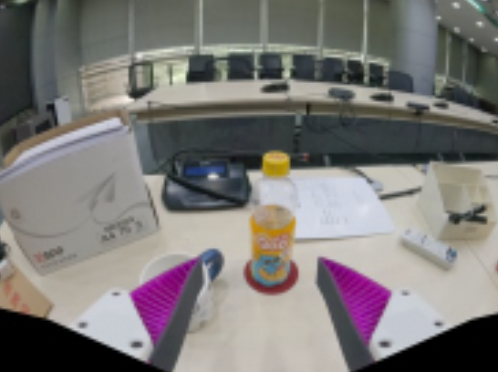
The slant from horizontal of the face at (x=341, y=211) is 3°.
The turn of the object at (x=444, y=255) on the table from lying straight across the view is 51°.
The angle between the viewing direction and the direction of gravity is 57°.
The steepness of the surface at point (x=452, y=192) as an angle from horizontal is 85°.
